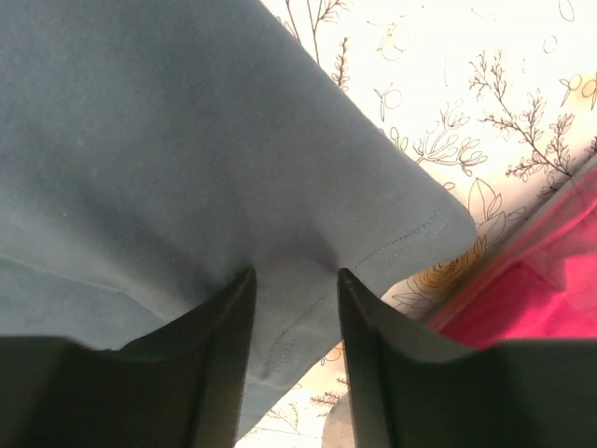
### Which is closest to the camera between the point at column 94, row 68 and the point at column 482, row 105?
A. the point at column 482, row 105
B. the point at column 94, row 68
B.

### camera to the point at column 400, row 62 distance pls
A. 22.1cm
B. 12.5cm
B.

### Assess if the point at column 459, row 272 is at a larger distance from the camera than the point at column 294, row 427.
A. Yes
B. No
B.

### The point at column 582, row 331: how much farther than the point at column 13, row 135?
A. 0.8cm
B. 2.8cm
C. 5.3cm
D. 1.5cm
B.

